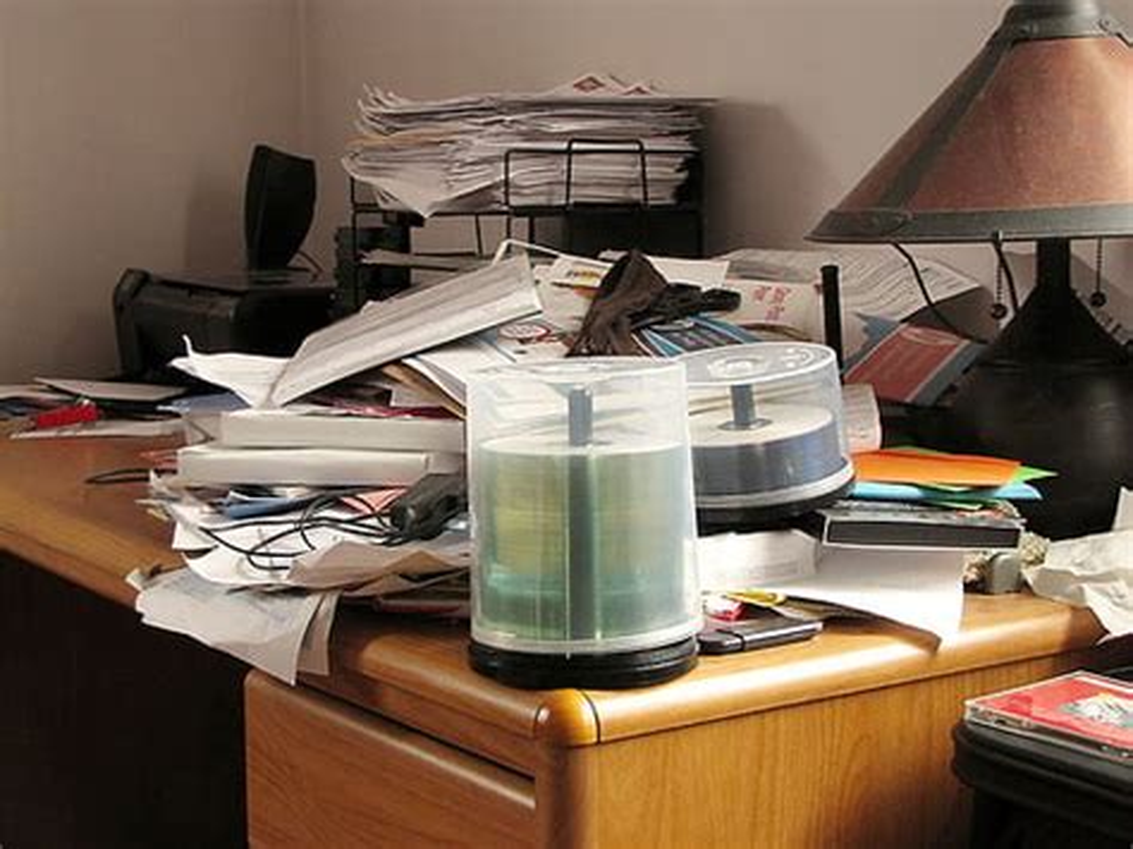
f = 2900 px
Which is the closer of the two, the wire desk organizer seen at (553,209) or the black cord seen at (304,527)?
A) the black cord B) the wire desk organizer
A

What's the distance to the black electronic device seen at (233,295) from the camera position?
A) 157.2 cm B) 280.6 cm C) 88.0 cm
B

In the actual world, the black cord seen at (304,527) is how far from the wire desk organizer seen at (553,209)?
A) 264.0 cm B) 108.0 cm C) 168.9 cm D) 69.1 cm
D

